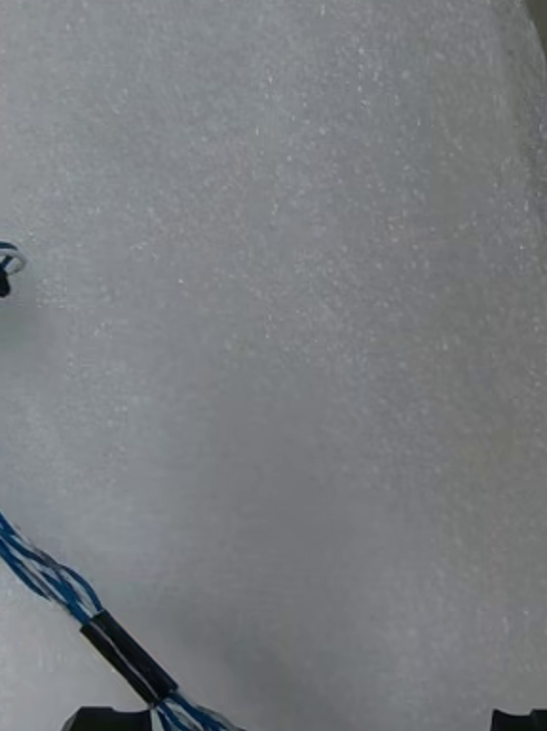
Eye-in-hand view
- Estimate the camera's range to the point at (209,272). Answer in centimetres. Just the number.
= 13.2
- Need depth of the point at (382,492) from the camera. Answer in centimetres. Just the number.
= 13.5
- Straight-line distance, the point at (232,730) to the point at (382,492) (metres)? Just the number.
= 0.055
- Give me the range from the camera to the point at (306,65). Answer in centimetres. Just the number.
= 12.5
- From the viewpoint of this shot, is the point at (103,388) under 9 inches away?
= Yes.
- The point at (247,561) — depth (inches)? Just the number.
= 5.5
